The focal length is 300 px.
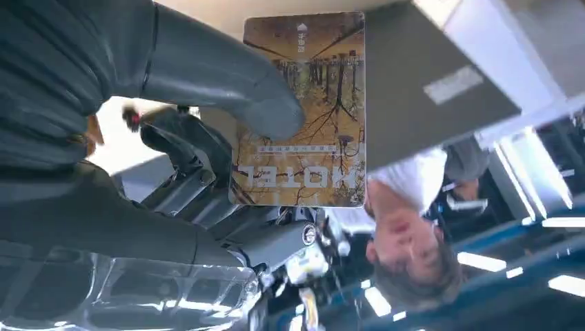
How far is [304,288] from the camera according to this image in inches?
80.67

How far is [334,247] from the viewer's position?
6.785 feet

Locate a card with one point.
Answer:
(310, 117)

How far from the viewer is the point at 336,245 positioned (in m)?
2.072
